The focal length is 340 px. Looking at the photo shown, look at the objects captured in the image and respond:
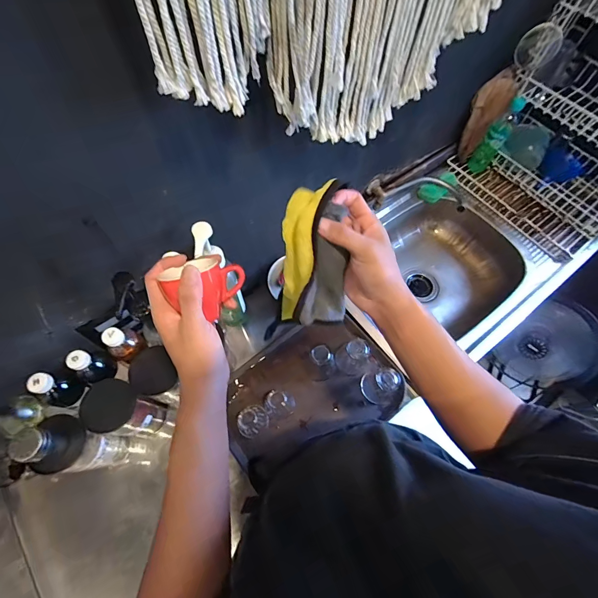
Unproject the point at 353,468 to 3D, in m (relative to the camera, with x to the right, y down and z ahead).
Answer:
(0.059, 0.182, 0.362)

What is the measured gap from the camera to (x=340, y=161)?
2.394 ft

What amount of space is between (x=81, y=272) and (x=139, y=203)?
0.14 metres

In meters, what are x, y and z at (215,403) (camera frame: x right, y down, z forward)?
(-0.088, 0.110, 0.355)

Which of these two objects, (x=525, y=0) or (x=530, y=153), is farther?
(x=530, y=153)

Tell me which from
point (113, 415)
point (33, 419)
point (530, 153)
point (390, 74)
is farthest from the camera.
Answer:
point (530, 153)

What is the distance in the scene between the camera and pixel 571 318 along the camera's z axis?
3.780 ft

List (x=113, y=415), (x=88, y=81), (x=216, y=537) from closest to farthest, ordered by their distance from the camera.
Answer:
1. (x=216, y=537)
2. (x=88, y=81)
3. (x=113, y=415)

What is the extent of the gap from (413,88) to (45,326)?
0.71 meters

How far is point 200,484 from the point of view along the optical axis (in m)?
0.34

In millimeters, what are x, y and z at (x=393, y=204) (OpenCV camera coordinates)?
(280, -282, 1004)

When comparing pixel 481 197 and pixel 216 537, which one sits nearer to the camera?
pixel 216 537

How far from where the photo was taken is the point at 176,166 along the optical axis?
479 millimetres

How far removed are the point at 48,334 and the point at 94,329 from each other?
2.81 inches

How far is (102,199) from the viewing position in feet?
1.47

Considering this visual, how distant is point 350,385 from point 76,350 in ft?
1.82

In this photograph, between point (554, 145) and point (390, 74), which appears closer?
point (390, 74)

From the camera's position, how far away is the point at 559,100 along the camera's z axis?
0.83 metres

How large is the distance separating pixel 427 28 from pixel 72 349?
2.496 ft

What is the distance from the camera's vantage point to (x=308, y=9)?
35.7 centimetres

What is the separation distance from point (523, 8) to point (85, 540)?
143.2 cm

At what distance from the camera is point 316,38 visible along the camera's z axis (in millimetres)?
384

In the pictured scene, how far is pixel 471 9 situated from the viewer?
50.2 cm
